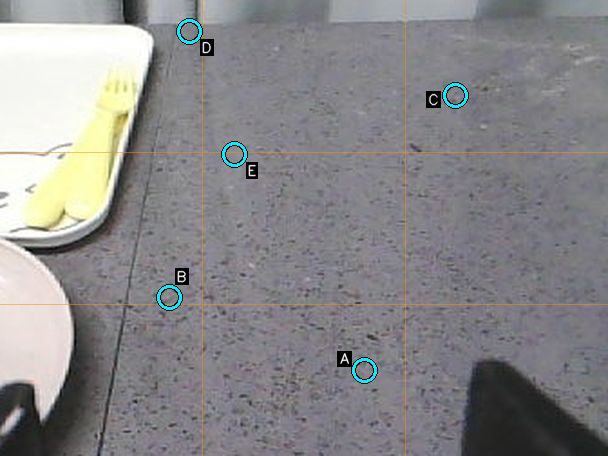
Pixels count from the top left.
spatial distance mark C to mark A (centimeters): 27.6
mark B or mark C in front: mark B
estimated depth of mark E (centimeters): 56.6
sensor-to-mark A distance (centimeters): 42.3
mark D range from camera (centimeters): 70.8
